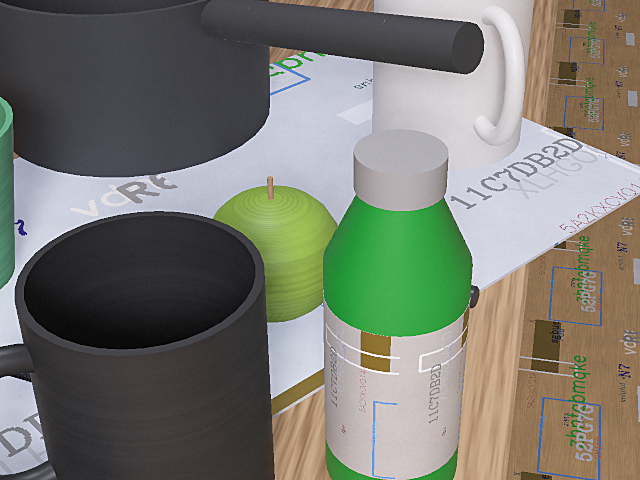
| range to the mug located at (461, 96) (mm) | 571 |
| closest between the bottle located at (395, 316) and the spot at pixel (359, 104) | bottle located at (395, 316) |
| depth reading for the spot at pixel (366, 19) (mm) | 480 |
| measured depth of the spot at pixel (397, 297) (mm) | 340 |
